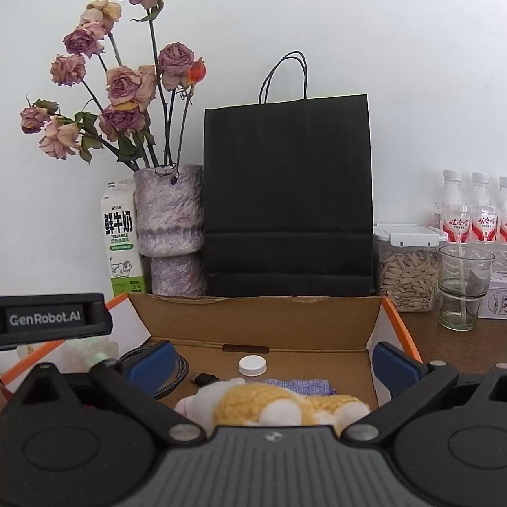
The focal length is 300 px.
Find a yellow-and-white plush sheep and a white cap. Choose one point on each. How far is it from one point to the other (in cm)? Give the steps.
Yellow-and-white plush sheep: pixel (275, 405), depth ≈ 14.1 cm
White cap: pixel (252, 365), depth ≈ 30.6 cm
Difference across the image ≈ 3.8 cm
Depth difference = 30.6 − 14.1 = 16.5 cm
Straight-line distance = √(difference across the image² + depth difference²) = √(3.8² + 16.5²) = 16.9 cm
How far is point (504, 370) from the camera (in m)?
0.07
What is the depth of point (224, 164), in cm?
42.1
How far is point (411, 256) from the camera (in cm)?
40.2
